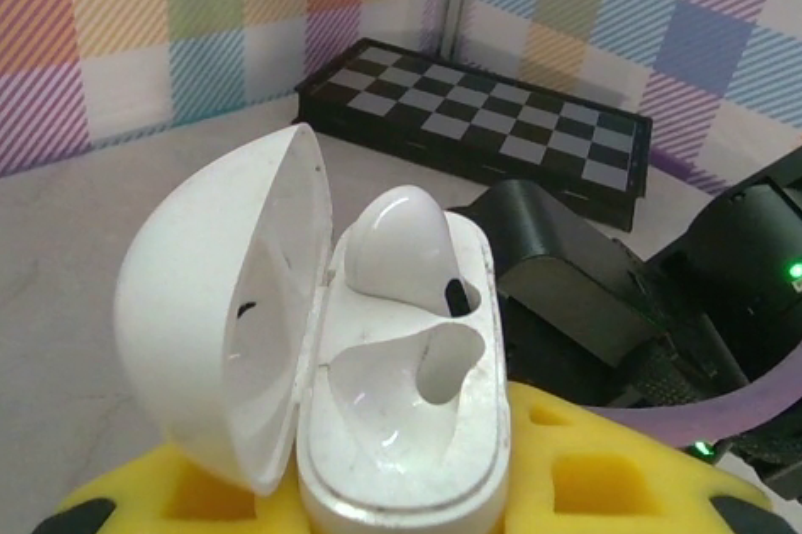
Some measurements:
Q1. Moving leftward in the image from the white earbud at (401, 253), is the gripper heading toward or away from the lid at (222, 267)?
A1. Toward.

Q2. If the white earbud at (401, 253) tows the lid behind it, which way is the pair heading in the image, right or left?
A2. Right.

